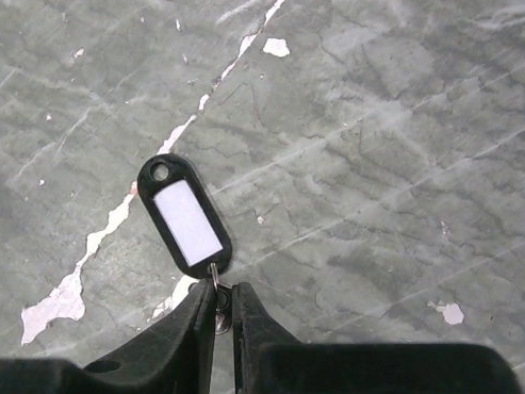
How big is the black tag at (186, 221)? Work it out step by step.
Actual size ≈ 4.3 cm
Endpoints: (153, 158), (209, 263)
Size in the image = √((209 - 153)² + (263 - 158)²) = 119 px
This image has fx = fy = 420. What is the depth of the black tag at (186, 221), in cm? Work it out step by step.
Depth = focal length × actual size / size in the image = 420 × 4.3 / 119 = 15.2 cm
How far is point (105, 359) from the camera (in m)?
0.08
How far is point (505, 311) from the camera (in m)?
0.14
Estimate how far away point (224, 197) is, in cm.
15.3
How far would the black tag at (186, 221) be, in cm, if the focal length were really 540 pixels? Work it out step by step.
Depth = focal length × actual size / size in the image = 540 × 4.3 / 119 = 19.5 cm
